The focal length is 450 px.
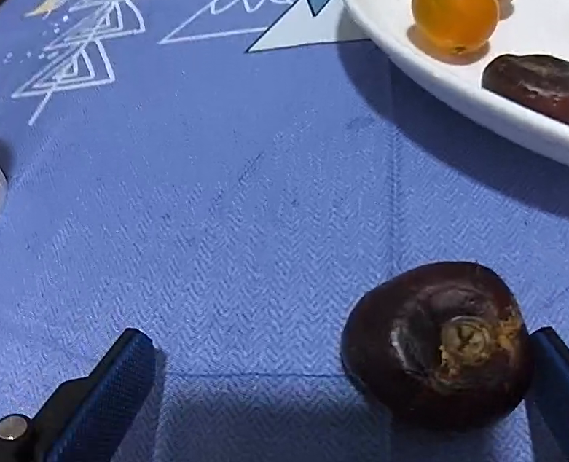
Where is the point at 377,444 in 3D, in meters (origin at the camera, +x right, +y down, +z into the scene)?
(0.022, 0.055, 0.105)

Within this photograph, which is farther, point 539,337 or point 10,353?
point 10,353

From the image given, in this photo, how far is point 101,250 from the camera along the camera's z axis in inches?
6.22

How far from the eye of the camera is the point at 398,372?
95mm

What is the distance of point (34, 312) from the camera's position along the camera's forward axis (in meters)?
0.146

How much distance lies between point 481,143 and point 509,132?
3.0 centimetres

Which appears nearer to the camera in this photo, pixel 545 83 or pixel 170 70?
pixel 545 83

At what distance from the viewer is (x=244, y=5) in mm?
249

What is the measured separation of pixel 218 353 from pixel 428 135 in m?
0.109

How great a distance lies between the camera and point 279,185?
16.0cm

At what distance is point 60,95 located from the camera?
0.758 feet

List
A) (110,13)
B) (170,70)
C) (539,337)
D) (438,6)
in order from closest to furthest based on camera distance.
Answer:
1. (539,337)
2. (438,6)
3. (170,70)
4. (110,13)

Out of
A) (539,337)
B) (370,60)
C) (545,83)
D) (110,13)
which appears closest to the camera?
(539,337)

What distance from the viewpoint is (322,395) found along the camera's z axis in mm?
115

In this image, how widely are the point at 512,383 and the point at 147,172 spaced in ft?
0.496

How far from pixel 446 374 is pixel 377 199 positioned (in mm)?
72

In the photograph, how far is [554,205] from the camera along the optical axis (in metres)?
0.134

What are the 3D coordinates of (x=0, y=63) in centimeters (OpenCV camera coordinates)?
(-22.8, -12.5, 28.3)

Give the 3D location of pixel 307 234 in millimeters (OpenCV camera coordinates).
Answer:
(8, 1, 146)

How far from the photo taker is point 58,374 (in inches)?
5.13

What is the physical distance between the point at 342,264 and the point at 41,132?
179mm

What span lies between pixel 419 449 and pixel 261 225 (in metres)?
0.087

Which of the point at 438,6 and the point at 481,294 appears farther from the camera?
the point at 438,6
